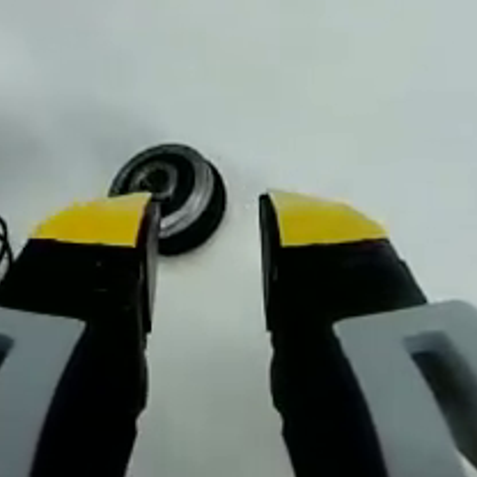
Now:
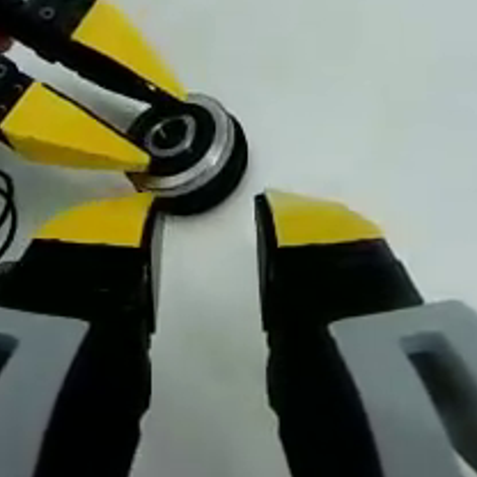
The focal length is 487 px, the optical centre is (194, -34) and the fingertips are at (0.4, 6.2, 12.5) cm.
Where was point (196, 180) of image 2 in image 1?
[178, 223]
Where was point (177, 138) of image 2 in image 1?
[160, 186]
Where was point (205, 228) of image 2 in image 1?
[187, 266]
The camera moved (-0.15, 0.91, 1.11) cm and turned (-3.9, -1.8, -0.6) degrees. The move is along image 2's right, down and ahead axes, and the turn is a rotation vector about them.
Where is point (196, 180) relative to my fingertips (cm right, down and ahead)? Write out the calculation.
Match in image 1: (178, 223)
Lens distortion: too large to triangulate
Depth by eye ~ 14.4 cm
Right of the camera ~ 0.0 cm
Down from the camera ~ 6.8 cm
Offset = (right, down, depth) - fingertips = (0.0, 6.8, 14.4) - (0.4, 6.2, 12.5) = (-0.4, 0.6, 1.9) cm
If I closed now, would that point be between the fingertips? no
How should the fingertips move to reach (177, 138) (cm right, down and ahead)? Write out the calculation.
Match in image 1: (160, 186)
Lens distortion: too large to triangulate
Depth by eye ~ 15.7 cm
Right of the camera ~ -0.6 cm
Down from the camera ~ 5.8 cm
Offset = (right, down, depth) - fingertips = (-0.6, 5.8, 15.7) - (0.4, 6.2, 12.5) = (-1.0, -0.4, 3.2) cm
If I closed now, would that point be between the fingertips? no
